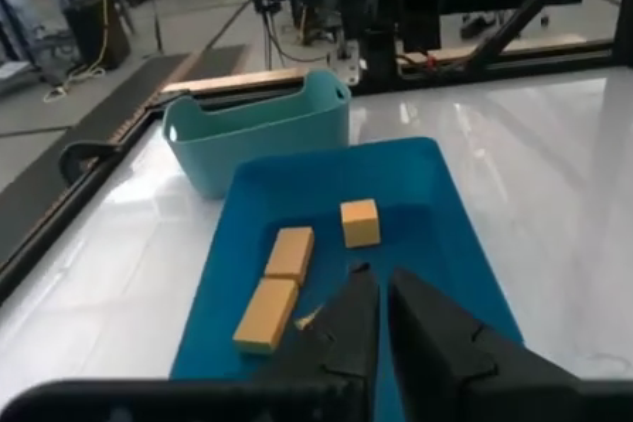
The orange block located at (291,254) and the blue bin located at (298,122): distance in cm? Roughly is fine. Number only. 16
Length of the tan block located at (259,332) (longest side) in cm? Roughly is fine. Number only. 6
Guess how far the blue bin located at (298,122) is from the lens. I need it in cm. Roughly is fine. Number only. 48
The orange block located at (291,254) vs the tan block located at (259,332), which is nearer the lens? tan block
